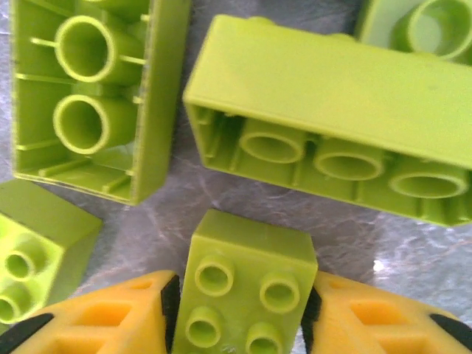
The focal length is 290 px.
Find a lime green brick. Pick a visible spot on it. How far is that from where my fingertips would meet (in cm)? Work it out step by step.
Where the fingertips would meet: at (240, 283), depth ≈ 9.3 cm
Lime green brick: at (251, 271), depth ≈ 7.1 cm
Forward = object depth − fingertip depth = 7.1 − 9.3 = -2.2 cm
Right of the fingertips ≈ 0.3 cm
Down from the fingertips ≈ -1.1 cm
Total distance = √(forward² + right² + down²) = √((-2.2)² + 0.3² + (-1.1)²) = 2.5 cm
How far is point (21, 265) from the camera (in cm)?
7.9
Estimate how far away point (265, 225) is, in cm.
8.6
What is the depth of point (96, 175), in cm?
7.6
